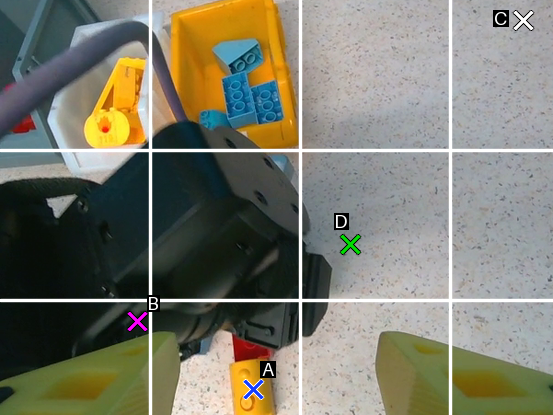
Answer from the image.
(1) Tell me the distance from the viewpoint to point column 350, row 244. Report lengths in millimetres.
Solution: 351 millimetres
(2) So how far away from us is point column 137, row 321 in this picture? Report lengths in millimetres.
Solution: 138 millimetres
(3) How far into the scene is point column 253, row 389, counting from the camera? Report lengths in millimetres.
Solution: 291 millimetres
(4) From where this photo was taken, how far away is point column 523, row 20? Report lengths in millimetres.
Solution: 413 millimetres
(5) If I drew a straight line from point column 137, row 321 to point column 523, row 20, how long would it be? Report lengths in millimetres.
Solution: 502 millimetres
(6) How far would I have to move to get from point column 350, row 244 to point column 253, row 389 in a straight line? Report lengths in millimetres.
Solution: 158 millimetres
